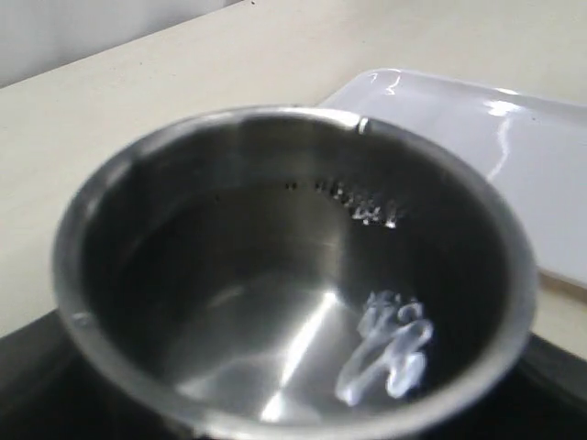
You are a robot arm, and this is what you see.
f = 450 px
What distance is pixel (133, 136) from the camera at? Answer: Approximately 12.4 inches
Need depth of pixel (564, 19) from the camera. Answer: Approximately 21.0 inches
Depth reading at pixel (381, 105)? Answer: Approximately 13.5 inches
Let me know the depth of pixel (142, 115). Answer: Approximately 13.4 inches
